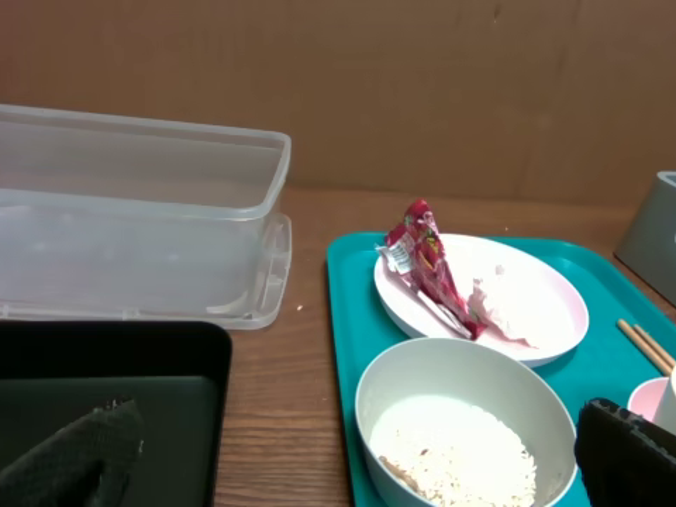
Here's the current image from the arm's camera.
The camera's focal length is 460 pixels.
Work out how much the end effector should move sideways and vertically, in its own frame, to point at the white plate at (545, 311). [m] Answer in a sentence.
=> Go 0.166 meters to the right and 0.154 meters down.
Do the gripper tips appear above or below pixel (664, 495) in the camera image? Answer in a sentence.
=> In the camera image, the gripper tips are above pixel (664, 495).
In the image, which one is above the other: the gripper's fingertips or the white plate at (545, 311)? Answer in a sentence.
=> The white plate at (545, 311) appears above the gripper's fingertips in the image.
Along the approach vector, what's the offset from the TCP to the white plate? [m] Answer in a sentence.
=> The white plate is 0.275 meters ahead.
